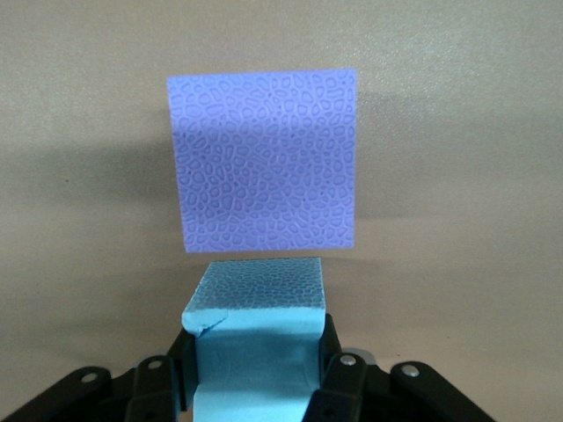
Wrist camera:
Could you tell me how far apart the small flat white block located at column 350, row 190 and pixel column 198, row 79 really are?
I don't see the small flat white block anywhere in the frame.
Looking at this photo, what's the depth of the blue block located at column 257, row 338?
The depth of the blue block located at column 257, row 338 is 13.7 centimeters.
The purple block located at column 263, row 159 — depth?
The photo places the purple block located at column 263, row 159 at a depth of 11.1 centimeters.
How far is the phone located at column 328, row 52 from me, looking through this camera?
I don't see a phone.
